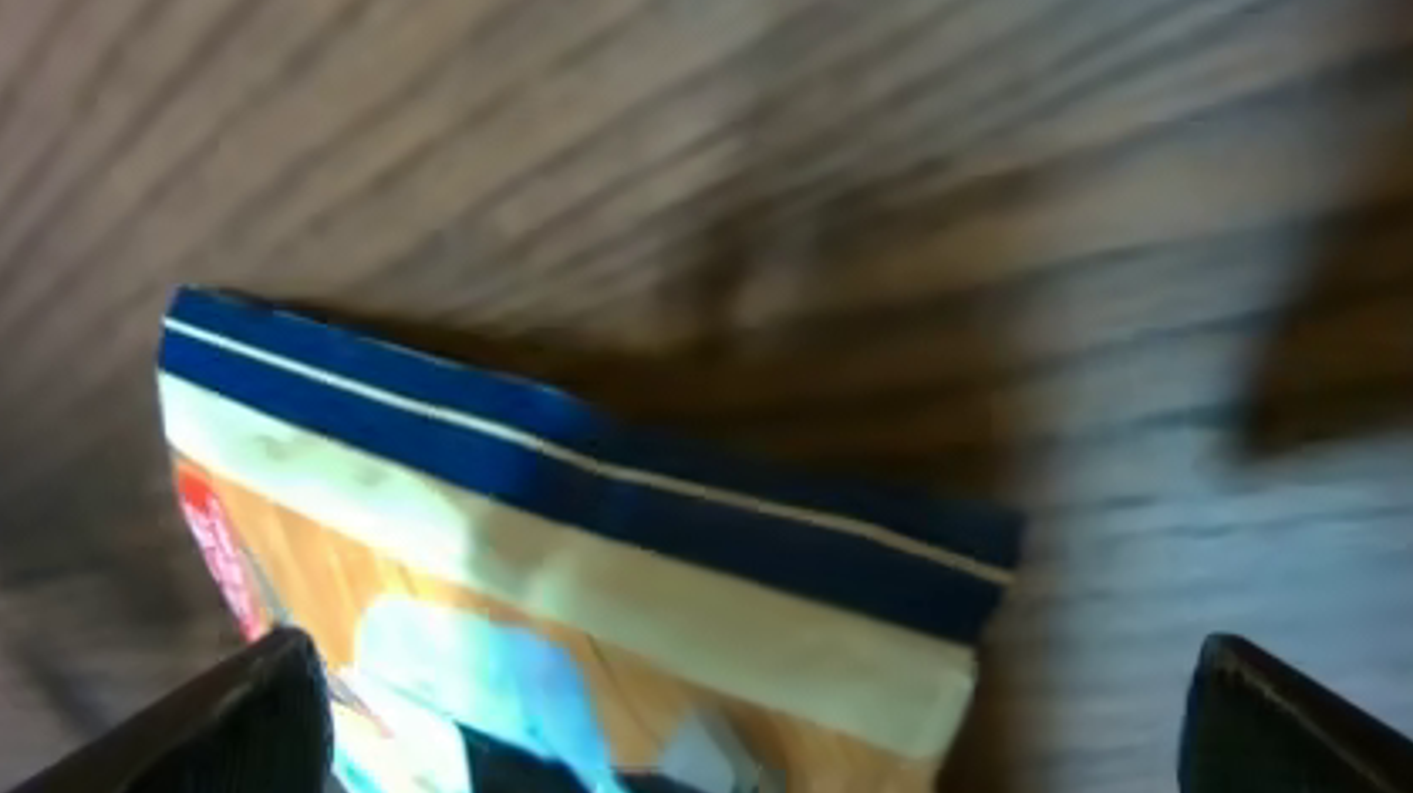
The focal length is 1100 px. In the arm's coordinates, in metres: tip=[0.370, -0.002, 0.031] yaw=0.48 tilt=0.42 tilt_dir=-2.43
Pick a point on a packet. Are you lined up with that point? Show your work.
Packet: pixel (642, 629)
Spot straight below the gripper: (883, 449)
Gap right in the image ~ -0.013 m
Gap up in the image ~ -0.002 m
Image right, in the arm's axes = (cos(yaw), sin(yaw)) = (cos(0.48), sin(0.48)) = (0.887, 0.462)
Image up, in the arm's axes = (-sin(yaw), cos(yaw)) = (-0.462, 0.887)
Move = gap right * image right + gap up * image up = -0.013 * (0.887, 0.462) + (-0.002) * (-0.462, 0.887) = (-0.011, -0.008) m
New position = tip + move = (0.370, -0.002) + (-0.011, -0.008) = (0.359, -0.010) m
Distance to move = sqrt((-0.011)**2 + (-0.008)**2) = 0.014 m
Lined up (within 0.02 m)? 0.014 < 0.02, so yes
